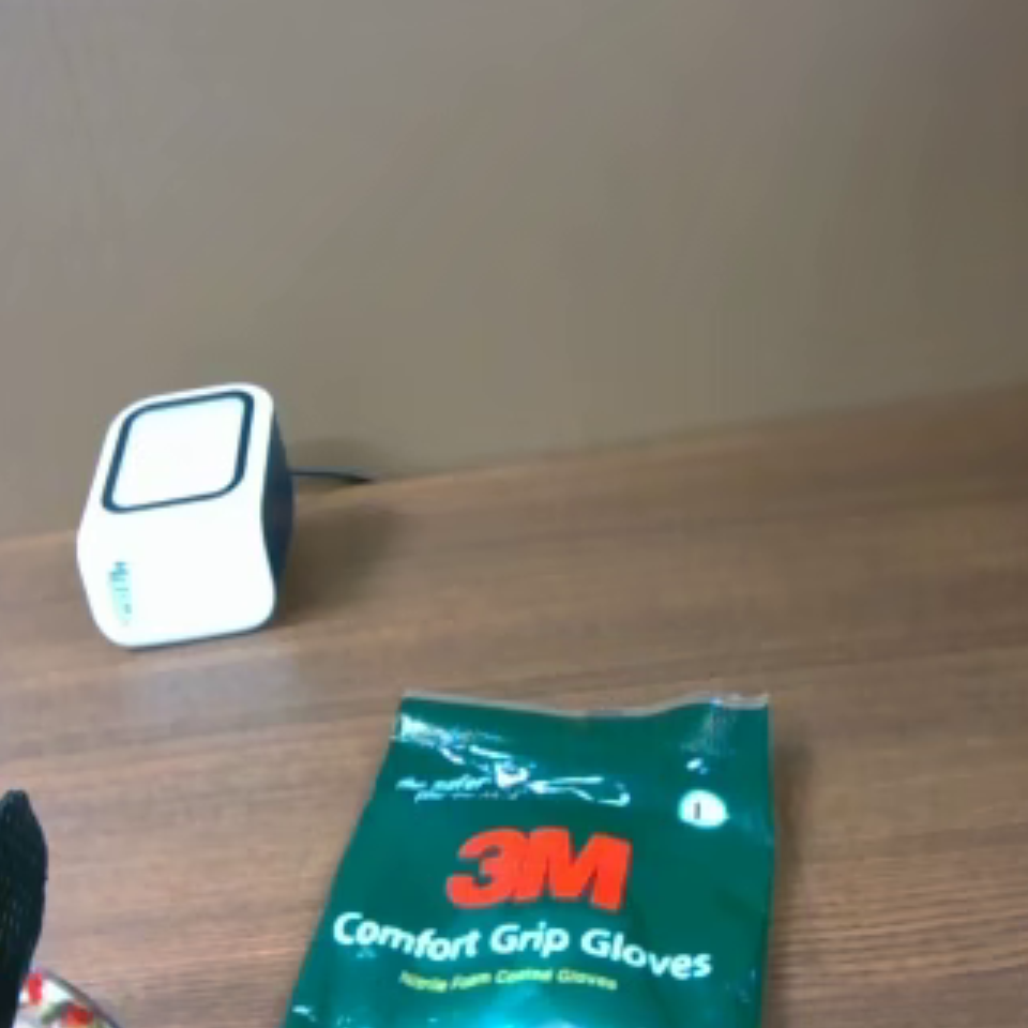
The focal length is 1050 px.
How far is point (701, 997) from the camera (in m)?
0.275
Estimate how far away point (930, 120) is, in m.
0.561
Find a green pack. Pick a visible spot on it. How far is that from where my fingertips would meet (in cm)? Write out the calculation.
Where the fingertips would meet: pixel (544, 858), depth ≈ 9.5 cm
Green pack: pixel (544, 926), depth ≈ 29.5 cm
Forward = object depth - fingertip depth = 29.5 - 9.5 = 20.0 cm
Right of the fingertips ≈ 0.0 cm
Down from the fingertips ≈ 9.3 cm
Straight-line distance = √(forward² + right² + down²) = √(20.0² + 0.0² + 9.3²) = 22.1 cm
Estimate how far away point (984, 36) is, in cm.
54.4
